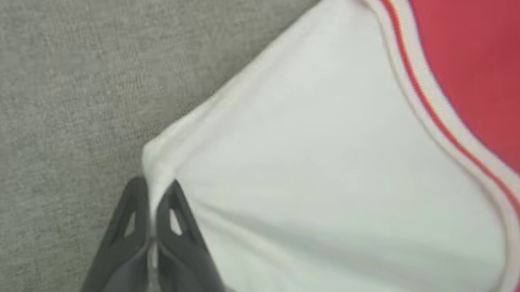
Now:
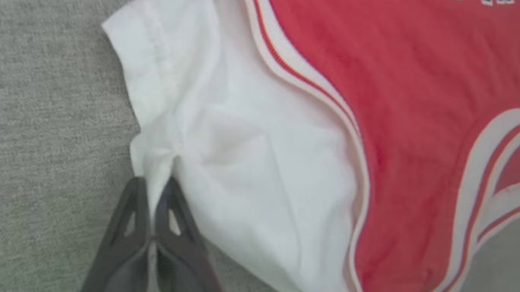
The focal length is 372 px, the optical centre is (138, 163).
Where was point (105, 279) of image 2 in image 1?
on the gripper
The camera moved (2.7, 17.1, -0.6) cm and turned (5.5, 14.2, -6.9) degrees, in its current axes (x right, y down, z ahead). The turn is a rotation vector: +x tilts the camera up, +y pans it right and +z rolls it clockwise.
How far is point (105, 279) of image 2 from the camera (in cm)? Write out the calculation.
In image 1: it moves with the camera, so can't triangulate
Depth by eye ≈ 7.3 cm
